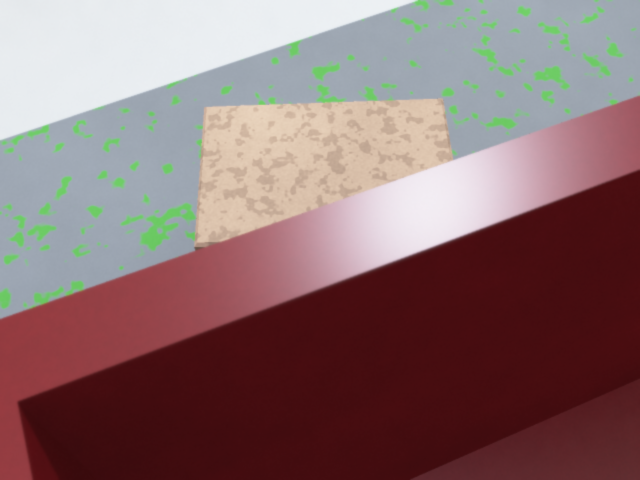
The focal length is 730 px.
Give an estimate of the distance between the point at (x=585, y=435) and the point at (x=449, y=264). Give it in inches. 4.8 in
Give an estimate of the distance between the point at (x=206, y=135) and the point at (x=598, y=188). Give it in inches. 4.9 in
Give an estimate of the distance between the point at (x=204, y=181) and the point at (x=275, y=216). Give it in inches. 0.8 in
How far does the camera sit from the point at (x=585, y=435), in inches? 7.5 in
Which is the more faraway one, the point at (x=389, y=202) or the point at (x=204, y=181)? The point at (x=204, y=181)
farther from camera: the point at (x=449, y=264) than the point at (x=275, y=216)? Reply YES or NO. NO
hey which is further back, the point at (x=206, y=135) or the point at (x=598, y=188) The point at (x=206, y=135)
